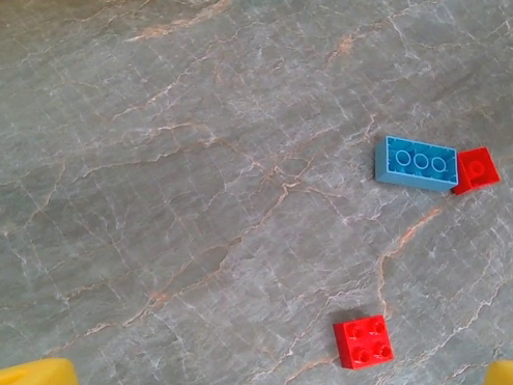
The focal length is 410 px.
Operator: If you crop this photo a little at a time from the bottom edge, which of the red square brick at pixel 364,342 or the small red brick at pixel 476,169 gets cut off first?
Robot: the red square brick
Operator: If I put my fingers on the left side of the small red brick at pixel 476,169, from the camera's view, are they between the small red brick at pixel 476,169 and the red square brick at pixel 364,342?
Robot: yes
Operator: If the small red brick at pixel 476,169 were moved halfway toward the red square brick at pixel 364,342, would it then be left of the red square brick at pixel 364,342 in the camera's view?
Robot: no
